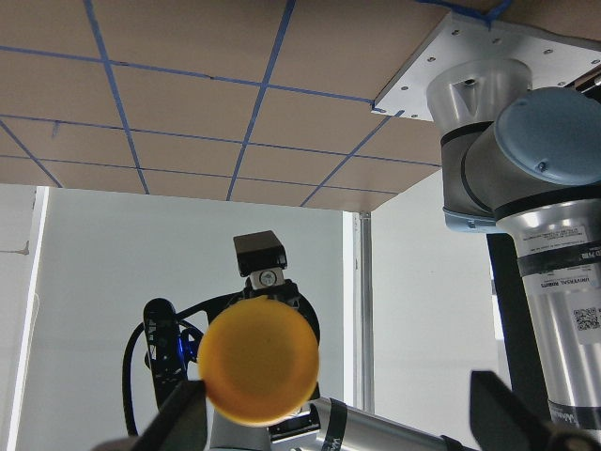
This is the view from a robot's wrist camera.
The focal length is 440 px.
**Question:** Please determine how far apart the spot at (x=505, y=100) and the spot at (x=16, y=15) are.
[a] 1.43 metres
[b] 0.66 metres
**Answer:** [b] 0.66 metres

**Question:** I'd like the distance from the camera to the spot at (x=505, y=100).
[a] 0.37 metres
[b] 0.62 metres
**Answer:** [b] 0.62 metres

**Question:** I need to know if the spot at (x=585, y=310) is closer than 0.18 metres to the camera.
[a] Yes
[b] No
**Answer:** [b] No

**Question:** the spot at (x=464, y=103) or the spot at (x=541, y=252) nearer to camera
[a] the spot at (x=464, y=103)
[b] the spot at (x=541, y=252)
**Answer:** [b] the spot at (x=541, y=252)

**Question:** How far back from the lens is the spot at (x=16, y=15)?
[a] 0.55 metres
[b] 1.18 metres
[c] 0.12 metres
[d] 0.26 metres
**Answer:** [a] 0.55 metres

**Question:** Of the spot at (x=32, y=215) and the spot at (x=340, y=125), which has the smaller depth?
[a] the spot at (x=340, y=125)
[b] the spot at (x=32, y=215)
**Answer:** [a] the spot at (x=340, y=125)

